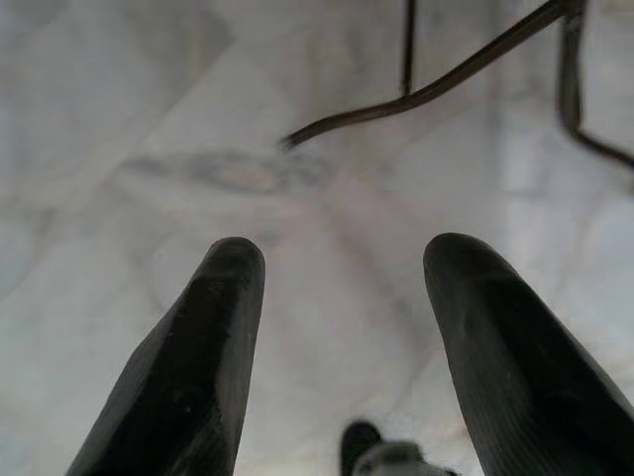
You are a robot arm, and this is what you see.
Input: Which sits further from the lens, point 329,340 or point 325,19?
Output: point 325,19
Input: Which is the closer of the two, point 144,299 or point 214,253?
Output: point 214,253
Input: Give the depth of the floor at 119,128 relative to the camera. A rough figure will do. Say it as you would aloud.
Output: eight hundred one millimetres
Input: Could you tell me how far apart point 144,299 and the floor at 119,128 really are? A rough figure will do. Say it as you would aloud.
Output: three hundred fifty-seven millimetres
Input: Estimate the camera's range to point 62,54. A rough figure will do. Say it as you would aloud.
Output: eight hundred thirty millimetres
